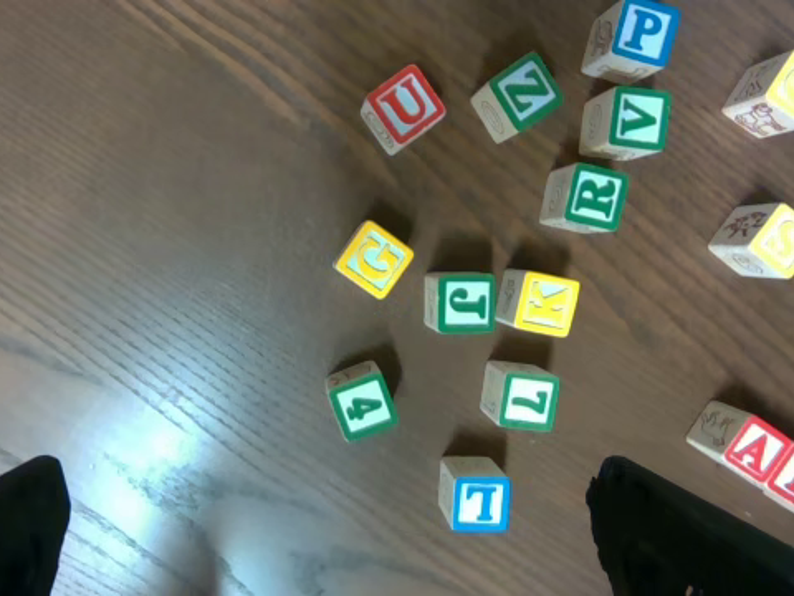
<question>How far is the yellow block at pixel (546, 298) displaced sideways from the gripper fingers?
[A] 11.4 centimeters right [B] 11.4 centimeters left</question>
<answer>A</answer>
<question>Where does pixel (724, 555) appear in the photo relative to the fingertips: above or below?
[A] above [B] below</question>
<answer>B</answer>
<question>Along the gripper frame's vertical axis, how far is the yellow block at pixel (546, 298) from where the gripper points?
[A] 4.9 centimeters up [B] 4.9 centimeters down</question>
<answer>B</answer>
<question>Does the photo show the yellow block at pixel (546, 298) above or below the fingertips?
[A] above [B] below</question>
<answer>A</answer>
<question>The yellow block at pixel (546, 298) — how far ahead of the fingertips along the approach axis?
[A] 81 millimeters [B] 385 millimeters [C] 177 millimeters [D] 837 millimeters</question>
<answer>C</answer>
